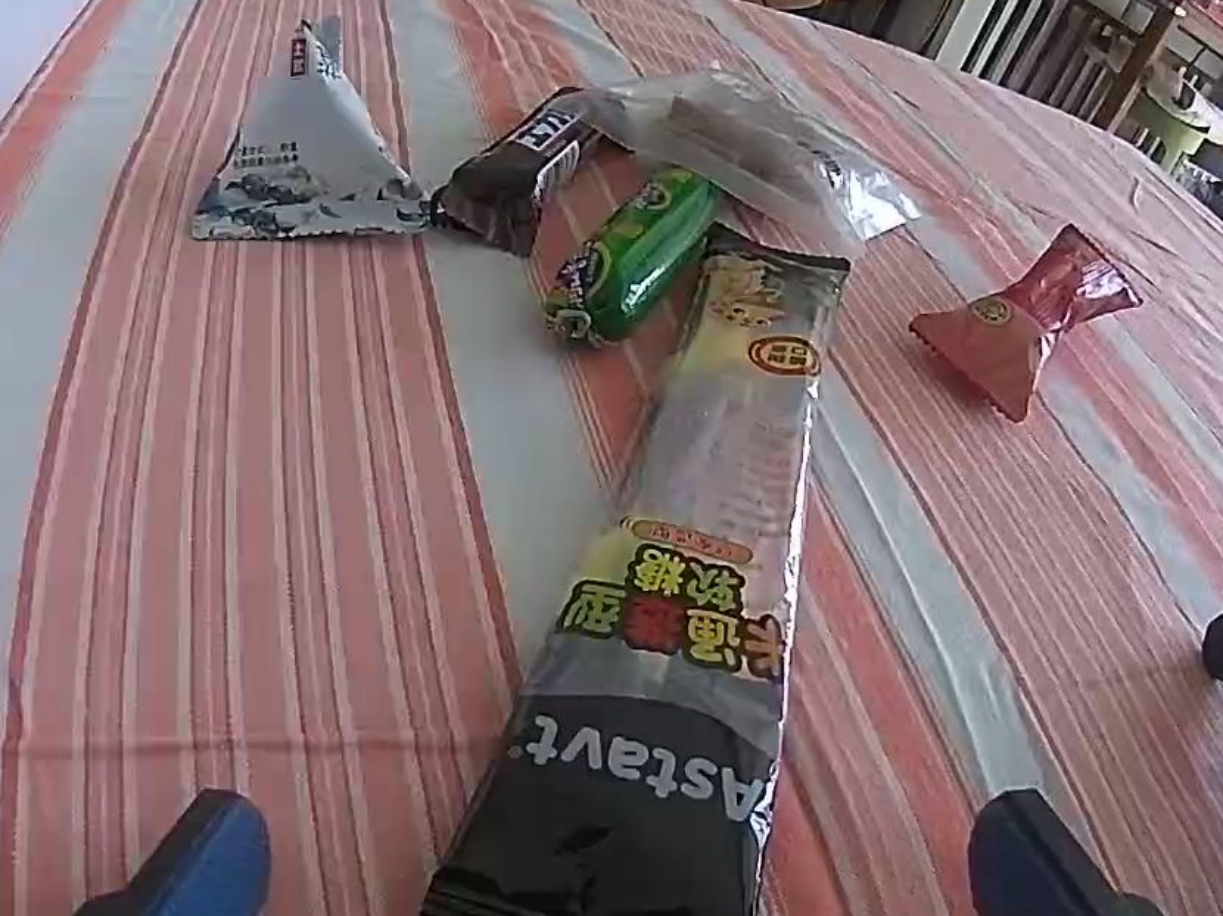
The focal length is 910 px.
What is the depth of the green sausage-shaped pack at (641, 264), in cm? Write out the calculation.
True size ≈ 2.2 cm
Endpoints: (599, 227), (669, 288)
Apparent size = √((669 - 599)² + (288 - 227)²) = 93 px
Distance from the camera = focal length · true size / apparent size = 910 · 2.2 / 93 = 21.5 cm
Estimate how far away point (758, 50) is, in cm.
43.1
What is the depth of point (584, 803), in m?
0.121
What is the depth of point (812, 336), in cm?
21.0
